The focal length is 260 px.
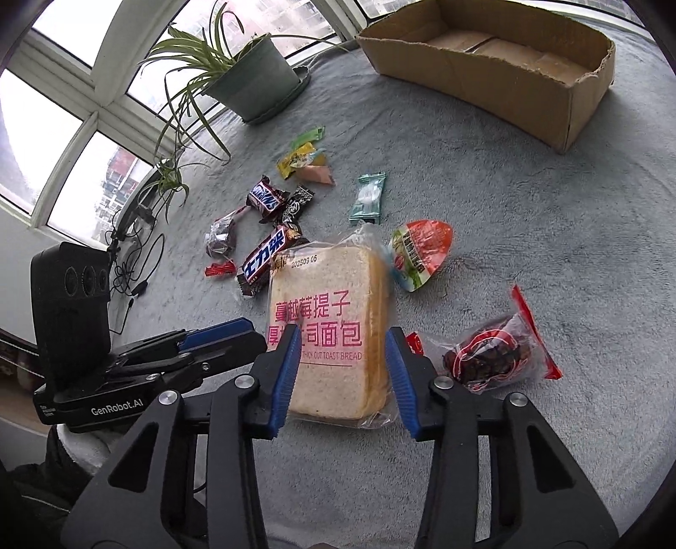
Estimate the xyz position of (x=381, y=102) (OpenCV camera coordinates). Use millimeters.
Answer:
(46, -179, 242)

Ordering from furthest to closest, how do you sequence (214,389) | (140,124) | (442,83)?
1. (140,124)
2. (214,389)
3. (442,83)

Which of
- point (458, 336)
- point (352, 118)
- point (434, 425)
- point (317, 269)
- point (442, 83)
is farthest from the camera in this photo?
point (352, 118)

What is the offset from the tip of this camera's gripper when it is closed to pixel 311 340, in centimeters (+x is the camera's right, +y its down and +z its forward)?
(-1.8, 0.6, 1.8)

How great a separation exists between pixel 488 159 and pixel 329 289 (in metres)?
0.15

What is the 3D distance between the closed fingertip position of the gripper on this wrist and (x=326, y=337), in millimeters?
15

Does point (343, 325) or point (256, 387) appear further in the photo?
point (343, 325)

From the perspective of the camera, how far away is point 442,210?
0.17 m

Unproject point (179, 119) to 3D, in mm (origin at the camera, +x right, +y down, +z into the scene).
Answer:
(-268, -248, 325)

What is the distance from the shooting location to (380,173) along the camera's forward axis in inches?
8.03

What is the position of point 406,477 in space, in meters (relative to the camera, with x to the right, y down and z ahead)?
(0.041, 0.128, 0.116)

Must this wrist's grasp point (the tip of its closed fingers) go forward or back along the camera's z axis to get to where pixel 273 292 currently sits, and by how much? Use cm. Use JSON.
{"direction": "forward", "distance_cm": 4.8}

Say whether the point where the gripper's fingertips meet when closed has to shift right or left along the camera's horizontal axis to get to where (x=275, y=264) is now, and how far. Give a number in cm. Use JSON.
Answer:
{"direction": "left", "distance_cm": 4.6}

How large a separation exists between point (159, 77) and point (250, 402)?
843mm

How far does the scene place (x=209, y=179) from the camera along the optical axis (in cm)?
41.0

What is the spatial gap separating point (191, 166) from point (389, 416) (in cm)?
64.0

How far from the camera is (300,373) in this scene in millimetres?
145

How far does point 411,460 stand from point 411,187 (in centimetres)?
18.9

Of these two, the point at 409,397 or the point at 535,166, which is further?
the point at 535,166

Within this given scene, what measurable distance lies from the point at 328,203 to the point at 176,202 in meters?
0.43

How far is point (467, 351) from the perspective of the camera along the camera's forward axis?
0.10m

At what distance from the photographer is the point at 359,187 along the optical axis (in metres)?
0.21

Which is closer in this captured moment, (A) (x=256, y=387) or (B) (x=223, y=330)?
(A) (x=256, y=387)

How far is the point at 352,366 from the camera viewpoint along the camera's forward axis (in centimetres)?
12.8

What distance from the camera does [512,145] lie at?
5.94 inches

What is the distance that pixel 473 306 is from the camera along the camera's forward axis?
13.7 cm

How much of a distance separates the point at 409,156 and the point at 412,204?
0.05m
